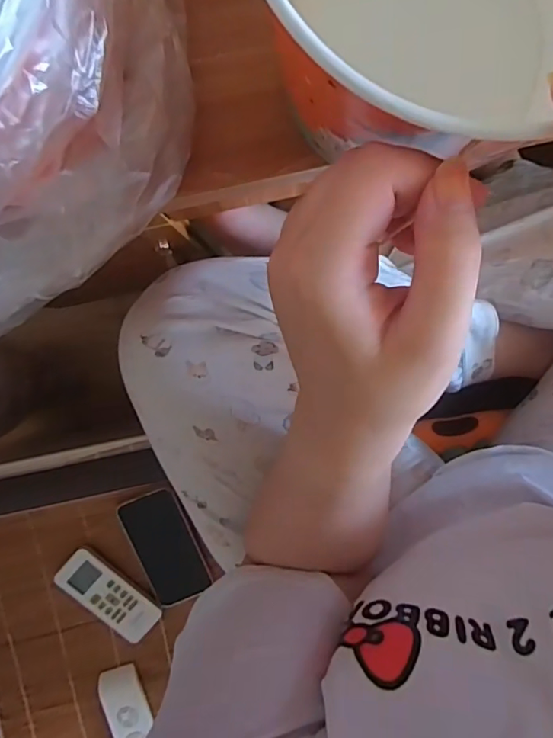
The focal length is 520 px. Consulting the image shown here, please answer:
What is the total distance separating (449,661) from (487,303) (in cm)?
32.4

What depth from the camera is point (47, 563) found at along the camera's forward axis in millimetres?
641

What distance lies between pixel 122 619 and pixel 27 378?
1.546ft

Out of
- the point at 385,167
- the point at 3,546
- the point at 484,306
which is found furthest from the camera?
the point at 3,546

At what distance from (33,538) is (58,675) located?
17.9 cm

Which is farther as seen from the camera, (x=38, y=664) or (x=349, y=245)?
(x=38, y=664)

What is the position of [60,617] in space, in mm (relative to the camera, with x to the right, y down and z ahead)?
(-267, 306, 648)

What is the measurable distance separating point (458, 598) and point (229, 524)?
0.665 ft

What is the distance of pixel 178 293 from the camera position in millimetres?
403

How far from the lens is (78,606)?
2.104 ft

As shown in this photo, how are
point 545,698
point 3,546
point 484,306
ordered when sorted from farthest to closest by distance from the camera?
point 3,546 > point 484,306 > point 545,698

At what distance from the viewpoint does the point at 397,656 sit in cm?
27.5

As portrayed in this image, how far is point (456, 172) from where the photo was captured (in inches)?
6.54

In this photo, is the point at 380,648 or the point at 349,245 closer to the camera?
the point at 349,245

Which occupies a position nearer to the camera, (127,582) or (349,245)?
(349,245)

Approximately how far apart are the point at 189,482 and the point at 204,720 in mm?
214

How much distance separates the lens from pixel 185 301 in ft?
1.306

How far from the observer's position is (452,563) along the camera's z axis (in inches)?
13.58

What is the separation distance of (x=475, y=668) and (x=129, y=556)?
475 millimetres

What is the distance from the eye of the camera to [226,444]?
0.411m

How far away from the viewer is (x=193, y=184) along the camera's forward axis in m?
0.280

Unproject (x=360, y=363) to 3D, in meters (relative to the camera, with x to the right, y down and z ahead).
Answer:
(0.030, -0.002, 0.188)

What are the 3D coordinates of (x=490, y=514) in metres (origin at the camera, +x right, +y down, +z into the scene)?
(0.164, 0.112, 0.402)
